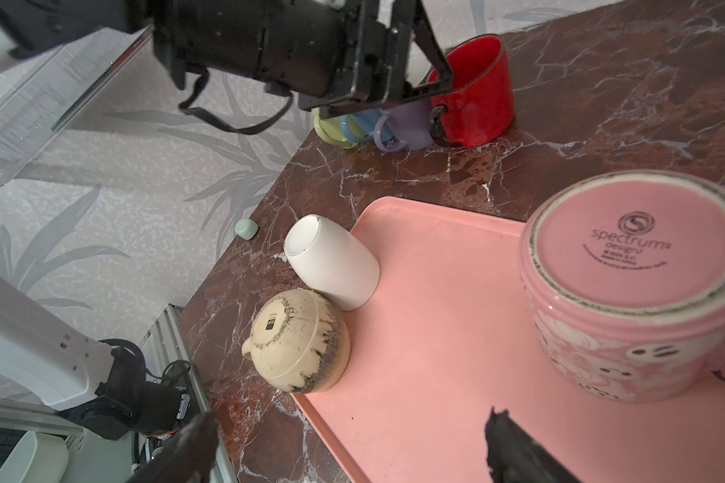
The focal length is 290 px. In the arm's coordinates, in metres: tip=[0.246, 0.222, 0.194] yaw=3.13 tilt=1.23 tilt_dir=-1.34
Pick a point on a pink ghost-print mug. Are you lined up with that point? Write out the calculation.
Pink ghost-print mug: at (648, 249)
Spot straight below the gripper: (491, 477)
Gap right in the picture ≈ 0.114 m
Gap up in the picture ≈ 0.064 m
Picture right, in the arm's axes = (cos(yaw), sin(yaw)) = (cos(3.13), sin(3.13)) = (-1.000, 0.012)
Picture up, in the arm's axes = (-sin(yaw), cos(yaw)) = (-0.012, -1.000)
Move = gap right × picture right + gap up × picture up = 0.114 × (-1.000, 0.012) + 0.064 × (-0.012, -1.000) = (-0.115, -0.063) m
Target = tip + move = (0.246, 0.222) + (-0.115, -0.063) = (0.131, 0.159) m
Length of the move = √((-0.115)² + (-0.063)²) = 0.131 m
Lined up (within 0.02 m)? 0.131 ≥ 0.02, so no
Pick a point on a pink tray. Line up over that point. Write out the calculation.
Pink tray: at (446, 355)
Spot straight below the gripper: (491, 477)
Gap right in the picture ≈ -0.014 m
Gap up in the picture ≈ 0.087 m
Picture right, in the arm's axes = (cos(yaw), sin(yaw)) = (cos(3.13), sin(3.13)) = (-1.000, 0.012)
Picture up, in the arm's axes = (-sin(yaw), cos(yaw)) = (-0.012, -1.000)
Move = gap right × picture right + gap up × picture up = -0.014 × (-1.000, 0.012) + 0.087 × (-0.012, -1.000) = (0.013, -0.087) m
Target = tip + move = (0.246, 0.222) + (0.013, -0.087) = (0.259, 0.135) m
Length of the move = √(0.013² + (-0.087)²) = 0.088 m
Lined up before the move (within 0.02 m)? 0.088 ≥ 0.02, so no
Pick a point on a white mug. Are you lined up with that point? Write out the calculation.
White mug: at (334, 263)
Spot straight below the gripper: (491, 477)
Gap right in the picture ≈ -0.093 m
Gap up in the picture ≈ 0.176 m
Picture right, in the arm's axes = (cos(yaw), sin(yaw)) = (cos(3.13), sin(3.13)) = (-1.000, 0.012)
Picture up, in the arm's axes = (-sin(yaw), cos(yaw)) = (-0.012, -1.000)
Move = gap right × picture right + gap up × picture up = -0.093 × (-1.000, 0.012) + 0.176 × (-0.012, -1.000) = (0.091, -0.177) m
Target = tip + move = (0.246, 0.222) + (0.091, -0.177) = (0.337, 0.045) m
Length of the move = √(0.091² + (-0.177)²) = 0.199 m
Lined up (within 0.02 m)? 0.199 ≥ 0.02, so no
